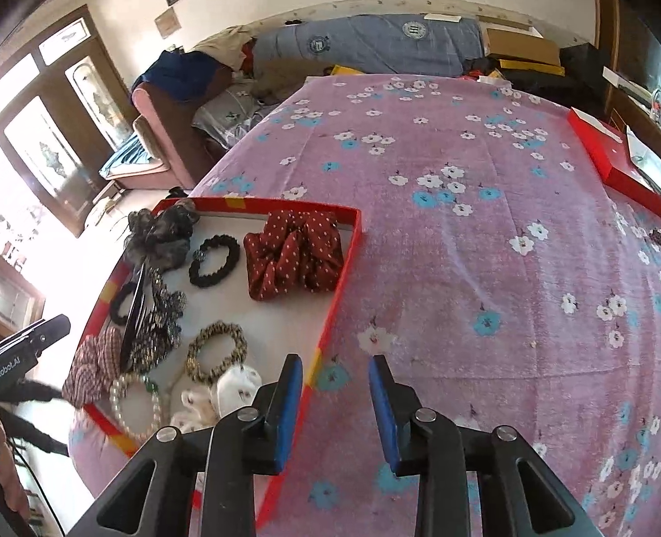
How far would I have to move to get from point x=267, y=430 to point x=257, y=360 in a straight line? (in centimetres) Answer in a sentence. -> The vector from point x=267, y=430 to point x=257, y=360 has a length of 13.6 centimetres.
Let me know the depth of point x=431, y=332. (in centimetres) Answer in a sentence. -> Point x=431, y=332 lies at roughly 19.1 centimetres from the camera.
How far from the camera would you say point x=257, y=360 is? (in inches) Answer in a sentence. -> The z-distance from the camera to point x=257, y=360 is 7.8 inches.
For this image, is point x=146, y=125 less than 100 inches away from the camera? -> Yes.
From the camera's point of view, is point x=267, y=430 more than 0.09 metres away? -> No.
